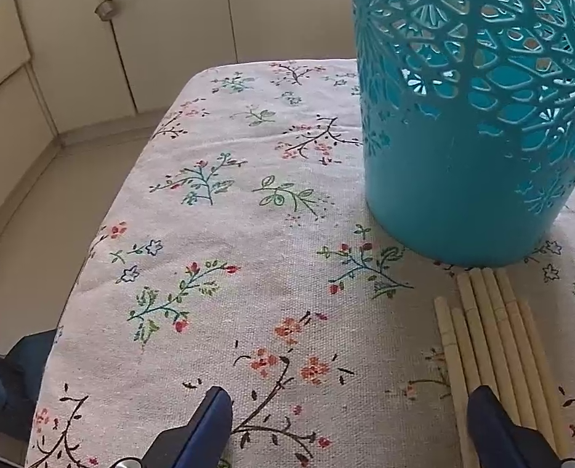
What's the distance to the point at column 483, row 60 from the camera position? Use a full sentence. The distance between the lens and the point at column 483, row 60 is 0.091 m.
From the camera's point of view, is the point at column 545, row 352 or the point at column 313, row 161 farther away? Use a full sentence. Out of the point at column 313, row 161 and the point at column 545, row 352, the one further from the camera is the point at column 313, row 161.
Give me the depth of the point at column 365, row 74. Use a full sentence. Measured from the camera, the point at column 365, row 74 is 0.138 m away.
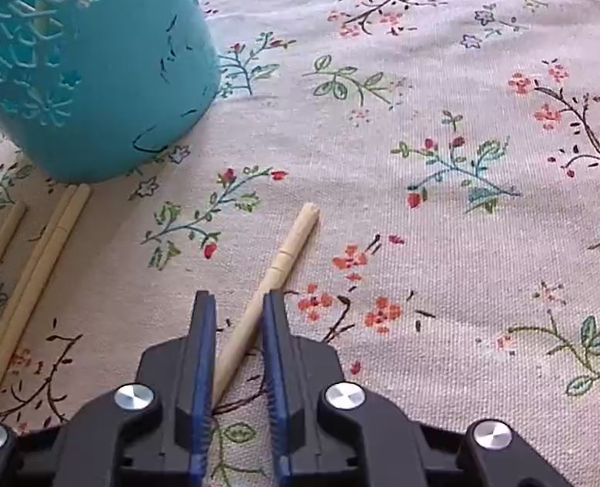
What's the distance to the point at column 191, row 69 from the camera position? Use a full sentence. The distance between the lens and the point at column 191, row 69 is 0.178 m.
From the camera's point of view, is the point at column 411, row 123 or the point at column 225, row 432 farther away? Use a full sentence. Out of the point at column 225, row 432 and the point at column 411, row 123, the one further from the camera is the point at column 411, row 123.
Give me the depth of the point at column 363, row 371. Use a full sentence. Measured from the camera, the point at column 363, row 371 is 0.124 m away.
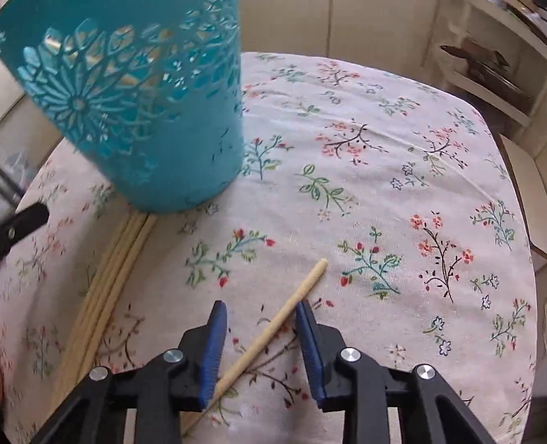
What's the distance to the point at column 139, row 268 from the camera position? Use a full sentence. The distance between the lens and the point at column 139, row 268 is 0.145 m.
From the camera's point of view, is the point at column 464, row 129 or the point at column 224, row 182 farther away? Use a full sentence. Out of the point at column 224, row 182 and the point at column 464, row 129, the one further from the camera is the point at column 464, row 129.
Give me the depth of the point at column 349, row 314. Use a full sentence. Measured from the camera, the point at column 349, row 314 is 0.127 m away.
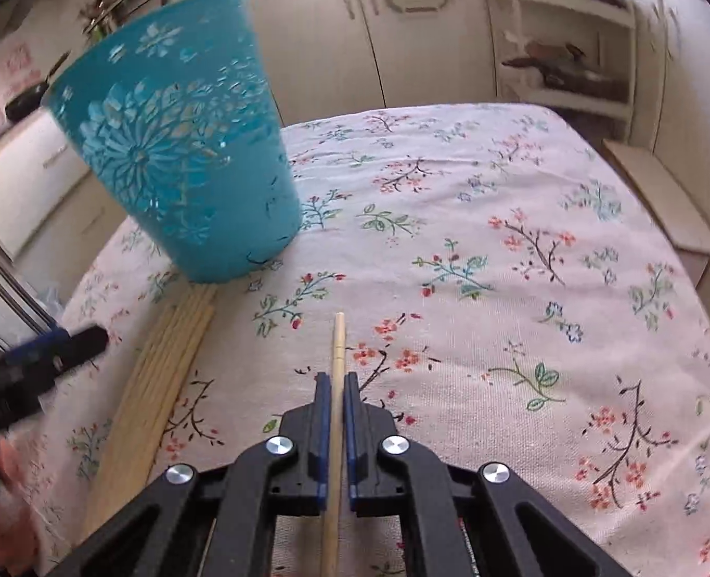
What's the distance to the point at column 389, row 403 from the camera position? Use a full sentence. The distance between the lens and the point at column 389, row 403 is 0.127 m.
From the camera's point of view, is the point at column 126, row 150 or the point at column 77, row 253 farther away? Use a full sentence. Out of the point at column 77, row 253 and the point at column 126, row 150, the one further from the camera is the point at column 77, row 253.
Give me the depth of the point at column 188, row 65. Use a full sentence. Measured from the camera, the point at column 188, row 65 is 0.102 m away.
